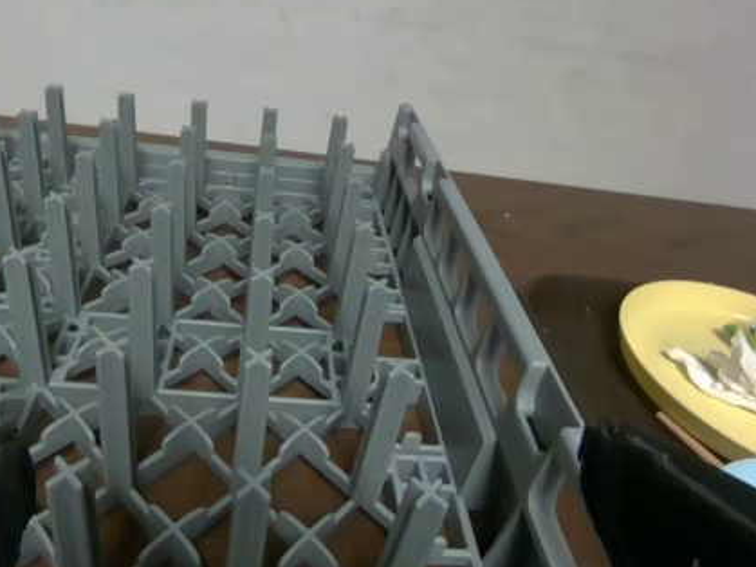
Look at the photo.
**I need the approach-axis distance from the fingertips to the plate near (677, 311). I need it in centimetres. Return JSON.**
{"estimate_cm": 29.1}

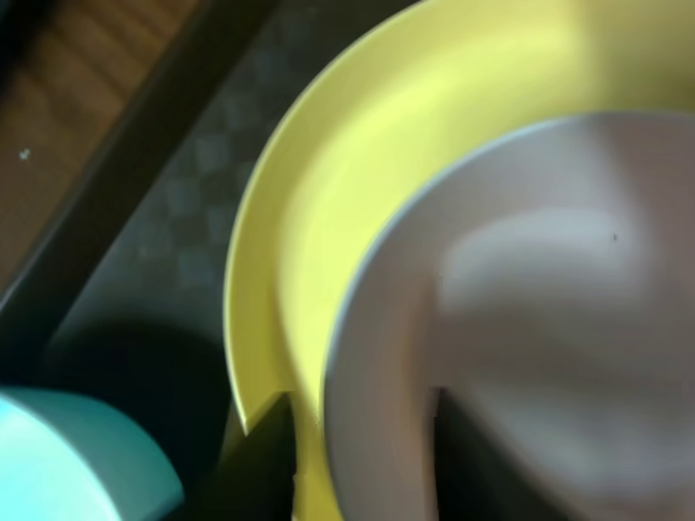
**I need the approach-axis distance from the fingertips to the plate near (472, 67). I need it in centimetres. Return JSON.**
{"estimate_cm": 8.0}

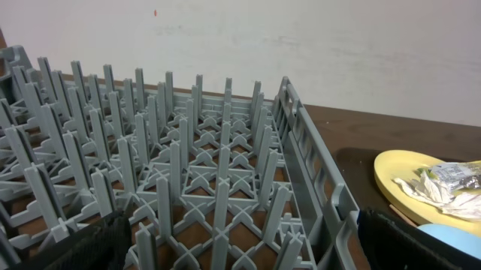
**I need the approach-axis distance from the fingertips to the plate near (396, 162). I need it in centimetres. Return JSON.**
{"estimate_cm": 29.3}

